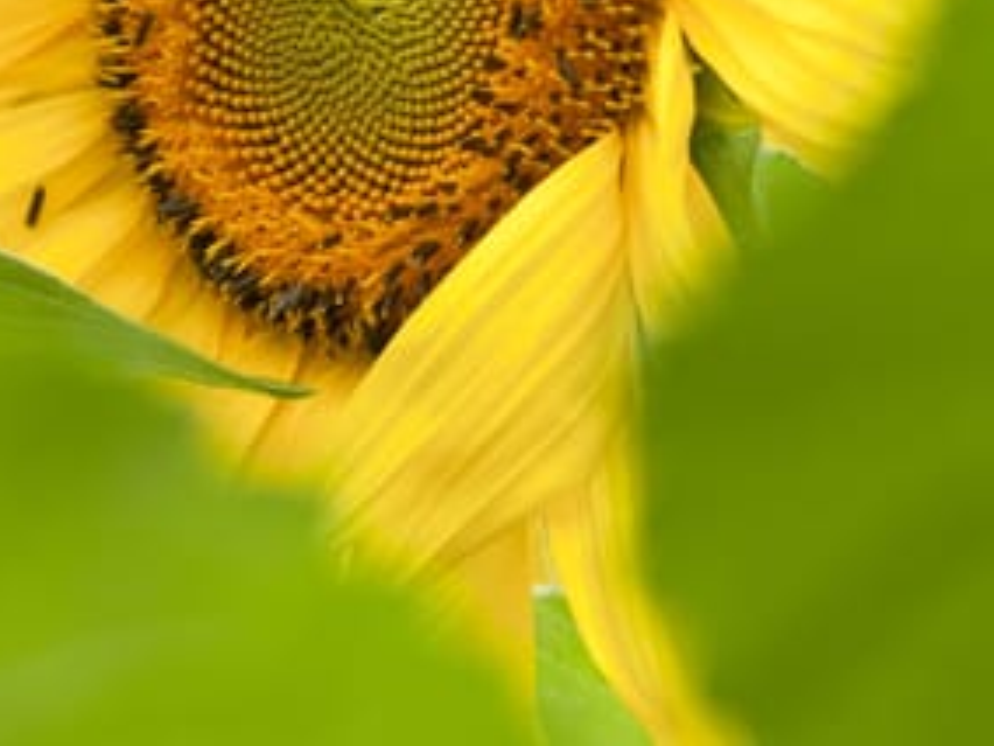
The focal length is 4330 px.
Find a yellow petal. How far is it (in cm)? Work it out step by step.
Position in the image: (495, 380)
Edge pixels: (383, 555), (621, 141)
Span in the image = sqrt((621 - 383)^2 + (555 - 141)^2) = 478 px
Real span ≈ 7.5 cm
Depth = focal length * real span / span in the image = 4330 * 7.5 / 478 = 67.9 cm
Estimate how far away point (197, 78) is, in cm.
78.0
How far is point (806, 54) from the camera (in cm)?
66.3
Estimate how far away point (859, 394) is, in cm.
27.6
